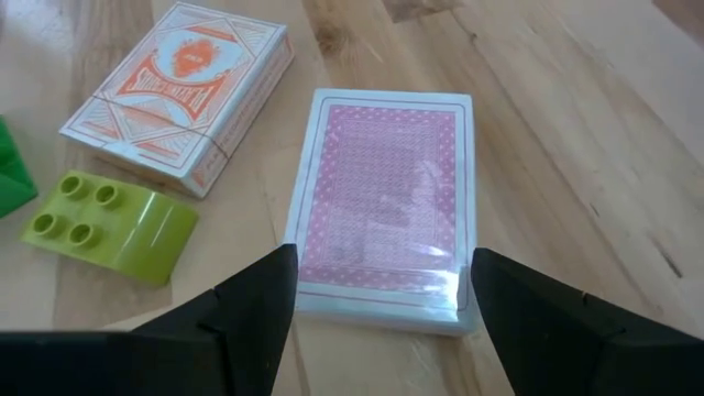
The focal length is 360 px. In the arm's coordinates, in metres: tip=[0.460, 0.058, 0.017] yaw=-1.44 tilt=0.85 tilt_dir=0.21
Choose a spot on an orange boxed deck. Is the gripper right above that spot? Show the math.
Orange boxed deck: at (180, 94)
Spot straight below the gripper: (387, 268)
Offset right in the picture ≈ -0.087 m
Offset up in the picture ≈ 0.081 m
Picture right, in the arm's axes = (cos(yaw), sin(yaw)) = (cos(-1.44), sin(-1.44)) = (0.130, -0.991)
Picture up, in the arm's axes = (-sin(yaw), cos(yaw)) = (0.991, 0.130)
Move = offset right · picture right + offset up · picture up = -0.087 · (0.130, -0.991) + 0.081 · (0.991, 0.130) = (0.069, 0.097) m
New position = tip + move = (0.460, 0.058) + (0.069, 0.097) = (0.529, 0.155) m
Distance to move = √(0.069² + 0.097²) = 0.119 m
Lined up (within 0.02 m)? 0.119 ≥ 0.02, so no
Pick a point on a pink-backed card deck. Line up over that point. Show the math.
Pink-backed card deck: at (383, 220)
Spot straight below the gripper: (387, 268)
Offset right in the picture ≈ -0.001 m
Offset up in the picture ≈ 0.017 m
Picture right, in the arm's axes = (cos(yaw), sin(yaw)) = (cos(-1.44), sin(-1.44)) = (0.130, -0.991)
Picture up, in the arm's axes = (-sin(yaw), cos(yaw)) = (0.991, 0.130)
Move = offset right · picture right + offset up · picture up = -0.001 · (0.130, -0.991) + 0.017 · (0.991, 0.130) = (0.017, 0.003) m
New position = tip + move = (0.460, 0.058) + (0.017, 0.003) = (0.477, 0.061) m
Distance to move = √(0.017² + 0.003²) = 0.017 m
Lined up before moving (within 0.02 m)? 0.017 < 0.02, so yes
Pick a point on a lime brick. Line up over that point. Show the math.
Lime brick: at (110, 224)
Spot straight below the gripper: (387, 268)
Offset right in the picture ≈ -0.100 m
Offset up in the picture ≈ 0.018 m
Picture right, in the arm's axes = (cos(yaw), sin(yaw)) = (cos(-1.44), sin(-1.44)) = (0.130, -0.991)
Picture up, in the arm's axes = (-sin(yaw), cos(yaw)) = (0.991, 0.130)
Move = offset right · picture right + offset up · picture up = -0.100 · (0.130, -0.991) + 0.018 · (0.991, 0.130) = (0.005, 0.101) m
New position = tip + move = (0.460, 0.058) + (0.005, 0.101) = (0.465, 0.159) m
Distance to move = √(0.005² + 0.101²) = 0.101 m
Lined up before moving (within 0.02 m)? 0.101 ≥ 0.02, so no
